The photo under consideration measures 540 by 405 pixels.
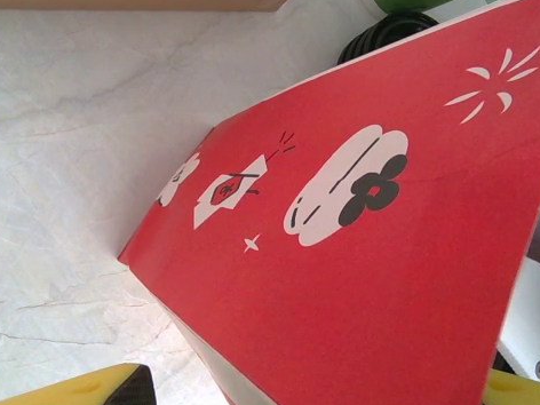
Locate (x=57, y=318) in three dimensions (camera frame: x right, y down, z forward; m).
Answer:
(-0.123, 0.068, 0.263)

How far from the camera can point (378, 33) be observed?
0.311 meters

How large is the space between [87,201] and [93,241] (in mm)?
24

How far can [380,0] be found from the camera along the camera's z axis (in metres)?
0.361

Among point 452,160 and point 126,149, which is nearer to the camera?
point 452,160

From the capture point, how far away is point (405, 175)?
89 mm

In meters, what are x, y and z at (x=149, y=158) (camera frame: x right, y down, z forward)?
(-0.077, -0.028, 0.291)

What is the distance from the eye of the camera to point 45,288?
26.1 centimetres

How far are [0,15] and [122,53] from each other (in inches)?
2.59

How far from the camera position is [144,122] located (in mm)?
290

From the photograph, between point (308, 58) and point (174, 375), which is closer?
point (174, 375)

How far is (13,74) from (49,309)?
0.135 meters

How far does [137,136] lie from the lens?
0.288 meters

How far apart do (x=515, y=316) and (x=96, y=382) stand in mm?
152

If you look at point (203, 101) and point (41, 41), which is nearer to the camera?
point (41, 41)

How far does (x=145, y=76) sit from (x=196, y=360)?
0.620ft

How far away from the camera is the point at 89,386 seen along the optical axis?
79 mm

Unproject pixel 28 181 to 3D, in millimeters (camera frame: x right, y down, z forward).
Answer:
(-137, -12, 260)

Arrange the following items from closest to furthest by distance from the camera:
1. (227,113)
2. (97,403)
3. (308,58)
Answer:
(97,403)
(227,113)
(308,58)

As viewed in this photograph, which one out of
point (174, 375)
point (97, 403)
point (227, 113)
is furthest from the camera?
point (227, 113)

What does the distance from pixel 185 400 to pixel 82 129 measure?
0.605 ft

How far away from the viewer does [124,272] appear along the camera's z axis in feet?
0.920

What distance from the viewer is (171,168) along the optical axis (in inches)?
11.68
